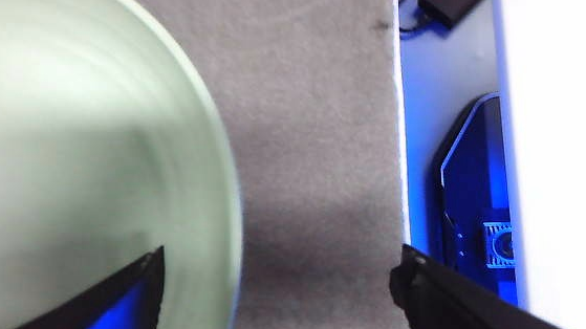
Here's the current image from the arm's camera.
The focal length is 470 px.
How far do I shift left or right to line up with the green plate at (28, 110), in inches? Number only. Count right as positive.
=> -4.2
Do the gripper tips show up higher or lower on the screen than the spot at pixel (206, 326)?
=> higher
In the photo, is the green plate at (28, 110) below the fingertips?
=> no
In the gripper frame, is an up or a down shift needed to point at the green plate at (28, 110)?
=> up
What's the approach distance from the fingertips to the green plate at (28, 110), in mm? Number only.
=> 81
